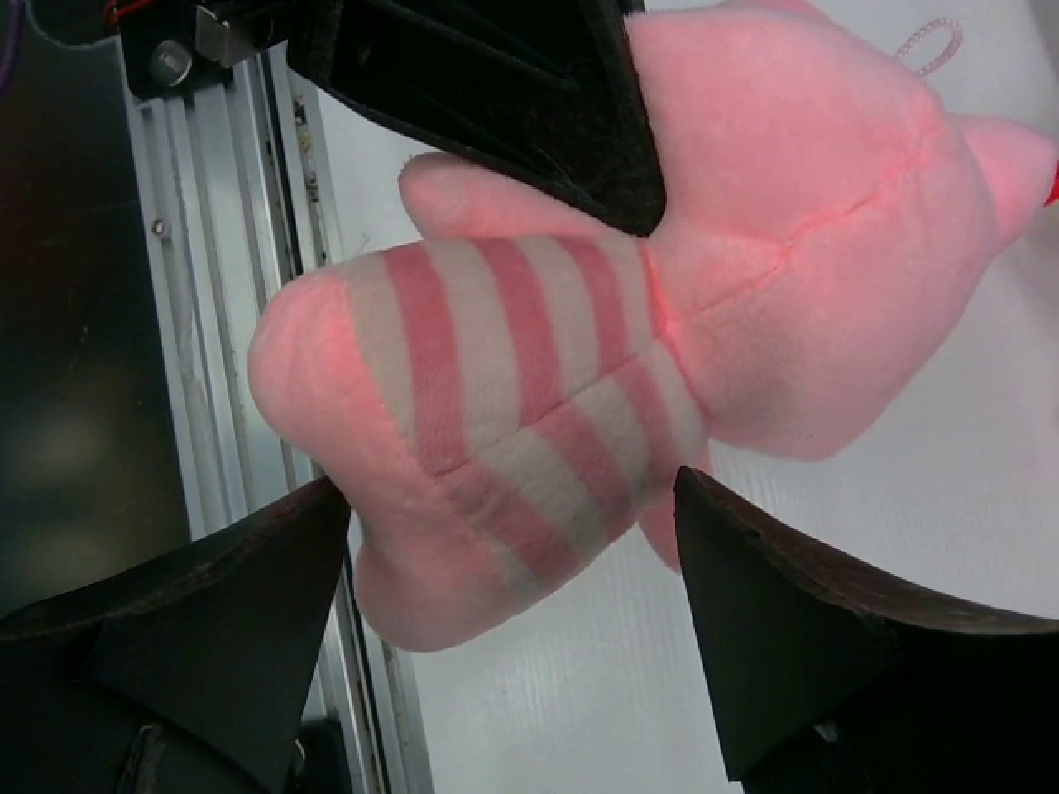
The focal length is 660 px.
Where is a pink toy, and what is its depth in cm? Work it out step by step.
Location: (505, 387)
Endpoints: (352, 503), (929, 87)
Size in pixels = sqrt((929 - 352)^2 + (503 - 87)^2) = 711 px
Physical size ≈ 13.8 cm
Depth = focal length * physical size / size in pixels = 660 * 13.8 / 711 = 12.8 cm
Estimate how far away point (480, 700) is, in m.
0.373
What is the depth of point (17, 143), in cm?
43.8
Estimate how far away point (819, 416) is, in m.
0.143
